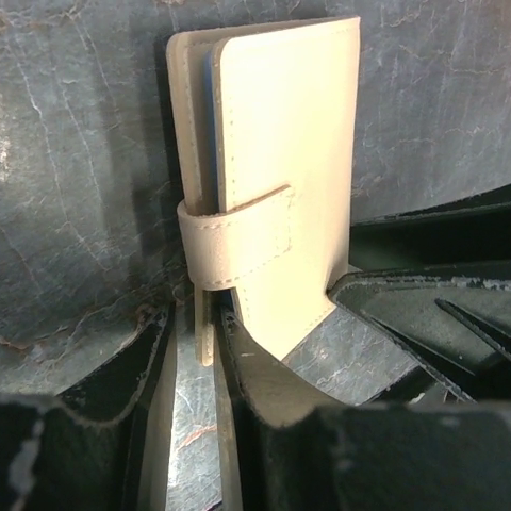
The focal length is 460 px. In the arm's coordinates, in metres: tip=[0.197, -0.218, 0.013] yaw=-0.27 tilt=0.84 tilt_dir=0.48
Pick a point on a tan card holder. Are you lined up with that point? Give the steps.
Tan card holder: at (263, 210)
Spot straight below the gripper: (180, 306)
Offset right in the picture ≈ 0.009 m
Offset up in the picture ≈ 0.037 m
Picture right, in the arm's axes = (cos(yaw), sin(yaw)) = (cos(-0.27), sin(-0.27)) = (0.964, -0.267)
Picture up, in the arm's axes = (-sin(yaw), cos(yaw)) = (0.267, 0.964)
Move = offset right * picture right + offset up * picture up = 0.009 * (0.964, -0.267) + 0.037 * (0.267, 0.964) = (0.019, 0.033) m
New position = tip + move = (0.197, -0.218) + (0.019, 0.033) = (0.216, -0.185) m
Length of the move = sqrt(0.019^2 + 0.033^2) = 0.038 m
Lined up (within 0.02 m)? 0.038 >= 0.02, so no
